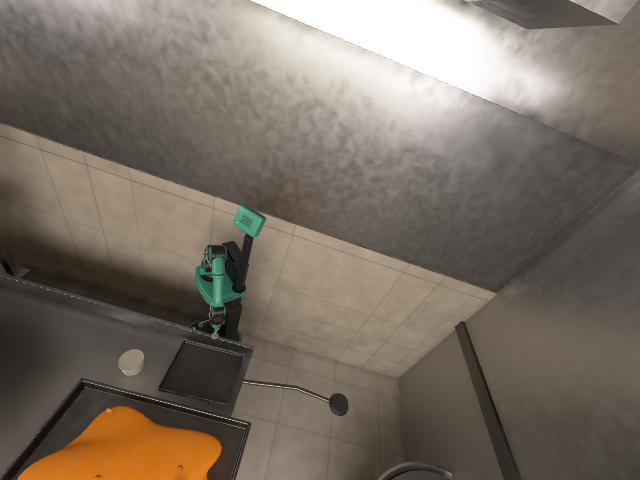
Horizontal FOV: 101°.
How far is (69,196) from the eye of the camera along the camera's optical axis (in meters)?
2.007

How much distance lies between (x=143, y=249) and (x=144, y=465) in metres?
1.579

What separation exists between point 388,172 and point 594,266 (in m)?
1.259

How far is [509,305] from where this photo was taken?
1921mm

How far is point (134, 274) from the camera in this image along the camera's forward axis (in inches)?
97.73

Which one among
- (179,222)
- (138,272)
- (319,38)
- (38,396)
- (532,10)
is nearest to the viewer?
(532,10)

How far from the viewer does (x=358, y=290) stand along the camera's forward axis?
2.232 metres

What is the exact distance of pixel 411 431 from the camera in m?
2.499

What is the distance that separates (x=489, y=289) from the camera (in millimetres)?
2069

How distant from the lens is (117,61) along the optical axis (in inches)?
55.96

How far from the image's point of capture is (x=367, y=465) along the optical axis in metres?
2.318

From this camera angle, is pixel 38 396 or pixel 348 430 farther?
pixel 348 430

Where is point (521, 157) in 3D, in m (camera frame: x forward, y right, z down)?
(1.458, 1.114, -0.456)

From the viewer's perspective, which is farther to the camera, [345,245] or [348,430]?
[348,430]

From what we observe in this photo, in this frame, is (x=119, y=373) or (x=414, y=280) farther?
(x=414, y=280)

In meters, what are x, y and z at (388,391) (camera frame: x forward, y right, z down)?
(2.881, 0.748, 1.655)

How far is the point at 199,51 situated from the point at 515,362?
262.6 cm

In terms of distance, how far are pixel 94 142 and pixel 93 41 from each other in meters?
0.607

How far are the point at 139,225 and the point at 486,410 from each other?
9.450ft

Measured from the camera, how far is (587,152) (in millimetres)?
1402

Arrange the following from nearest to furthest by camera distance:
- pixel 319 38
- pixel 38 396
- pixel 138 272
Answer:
pixel 319 38
pixel 38 396
pixel 138 272

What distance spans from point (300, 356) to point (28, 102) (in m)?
2.913

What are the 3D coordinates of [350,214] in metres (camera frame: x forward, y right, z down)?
(1.815, 0.210, -0.176)
